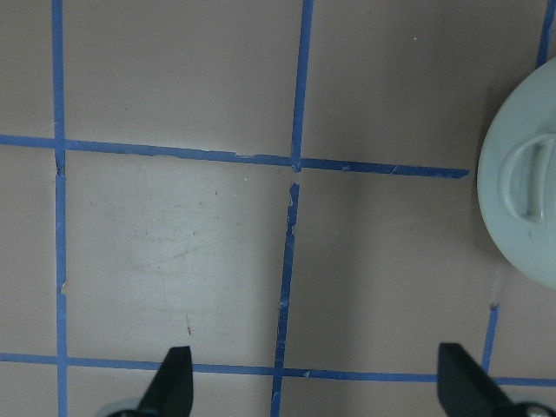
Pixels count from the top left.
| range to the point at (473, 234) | 43.8 cm |
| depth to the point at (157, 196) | 41.7 cm |
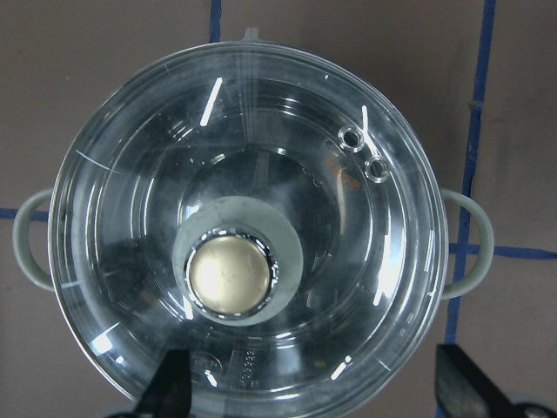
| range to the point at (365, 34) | 35.1 cm |
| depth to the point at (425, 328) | 24.4 cm |
